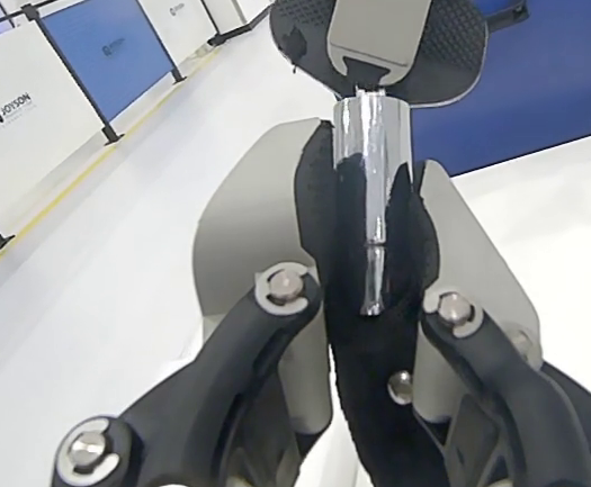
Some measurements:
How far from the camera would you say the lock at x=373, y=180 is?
approximately 5 inches

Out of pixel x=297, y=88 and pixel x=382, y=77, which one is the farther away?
pixel x=297, y=88

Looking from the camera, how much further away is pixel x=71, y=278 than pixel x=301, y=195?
approximately 99 inches

